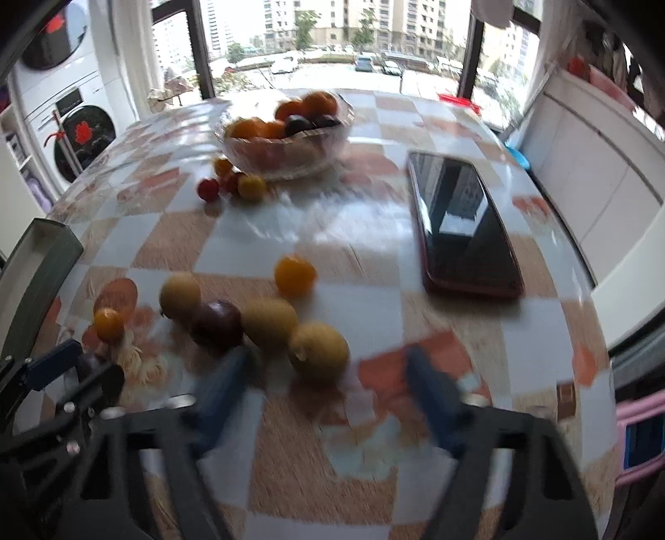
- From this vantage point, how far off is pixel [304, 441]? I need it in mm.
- Looks like 100 millimeters.
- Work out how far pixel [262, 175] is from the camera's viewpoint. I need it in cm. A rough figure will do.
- Approximately 20 centimeters.
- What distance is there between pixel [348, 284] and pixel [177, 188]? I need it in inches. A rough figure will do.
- I get 8 inches.
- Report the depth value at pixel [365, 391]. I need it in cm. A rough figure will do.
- It's roughly 11 centimeters from the lens.
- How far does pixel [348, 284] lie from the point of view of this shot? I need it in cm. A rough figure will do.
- Depth: 15 centimeters.
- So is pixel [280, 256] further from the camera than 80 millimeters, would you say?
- Yes.
